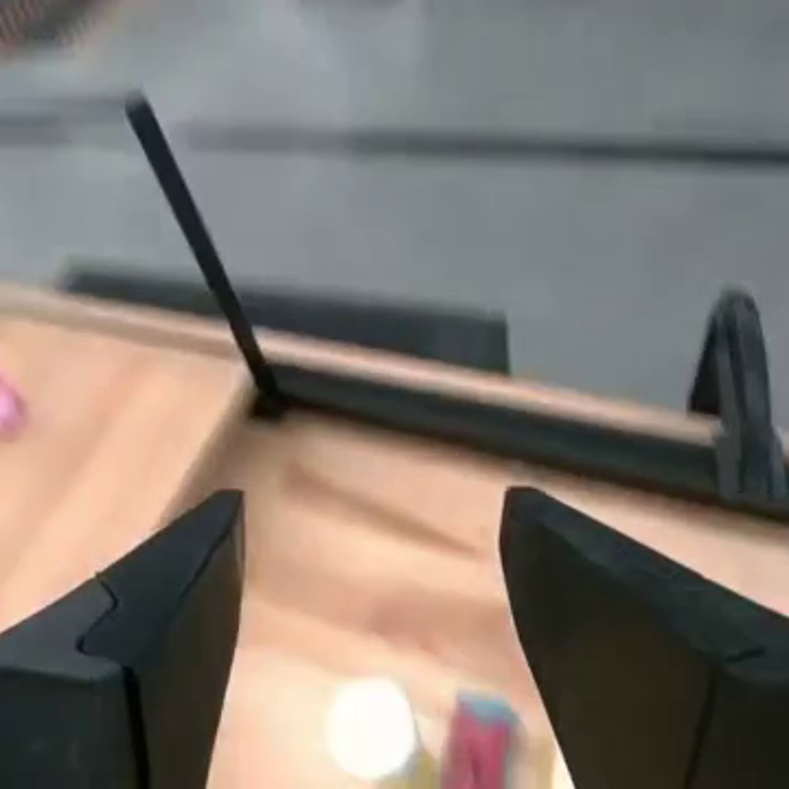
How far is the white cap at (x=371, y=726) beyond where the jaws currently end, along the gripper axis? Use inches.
Close to 2.7in.

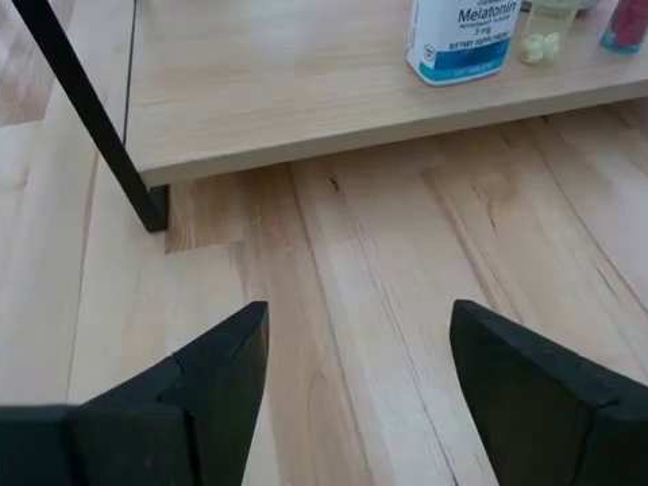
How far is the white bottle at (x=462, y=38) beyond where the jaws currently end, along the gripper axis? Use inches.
Close to 5.8in.

